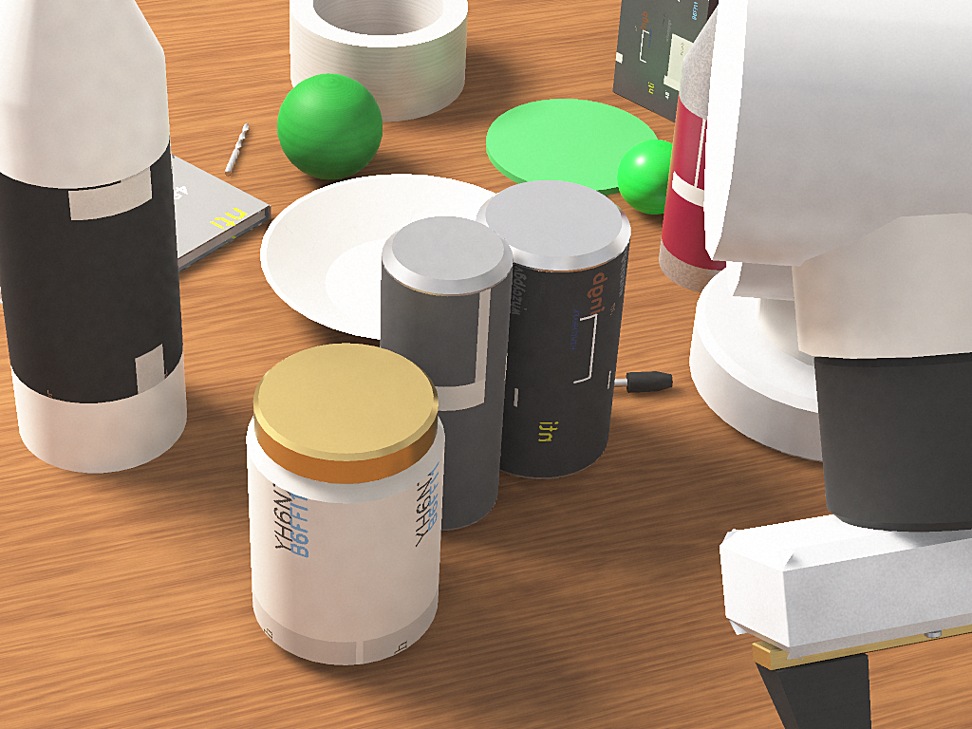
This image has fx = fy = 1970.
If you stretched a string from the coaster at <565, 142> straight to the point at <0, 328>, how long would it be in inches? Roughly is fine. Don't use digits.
thirteen inches

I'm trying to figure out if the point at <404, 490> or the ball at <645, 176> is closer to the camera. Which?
the point at <404, 490>

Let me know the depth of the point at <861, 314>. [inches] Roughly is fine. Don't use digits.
twenty-one inches

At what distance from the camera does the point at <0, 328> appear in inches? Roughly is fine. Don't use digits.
thirty-seven inches

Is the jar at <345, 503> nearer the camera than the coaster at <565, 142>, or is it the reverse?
the jar

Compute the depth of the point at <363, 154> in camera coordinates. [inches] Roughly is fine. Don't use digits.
forty-one inches

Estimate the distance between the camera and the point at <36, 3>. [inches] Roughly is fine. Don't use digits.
twenty-nine inches

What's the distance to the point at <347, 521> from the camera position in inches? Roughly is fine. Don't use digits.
twenty-nine inches

